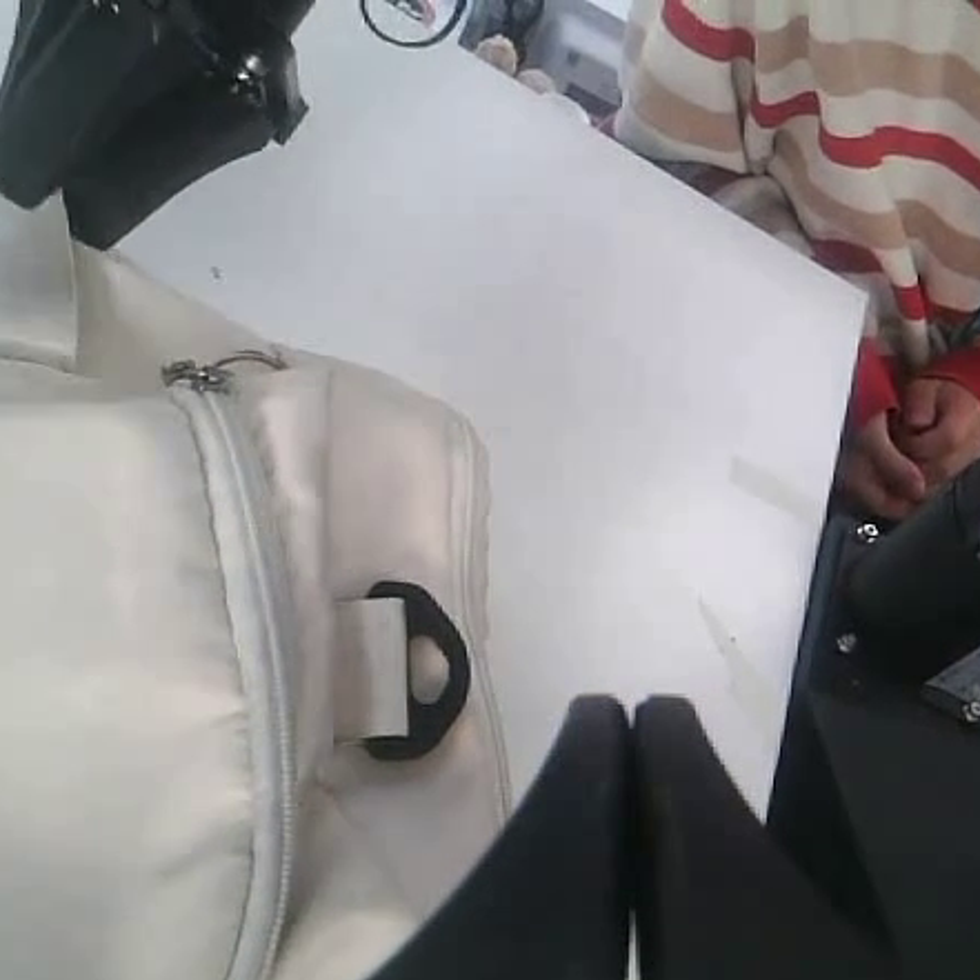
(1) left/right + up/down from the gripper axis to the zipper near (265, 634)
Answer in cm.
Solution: 7.2cm to the left; 3.3cm down
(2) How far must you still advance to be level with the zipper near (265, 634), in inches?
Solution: 3.7in
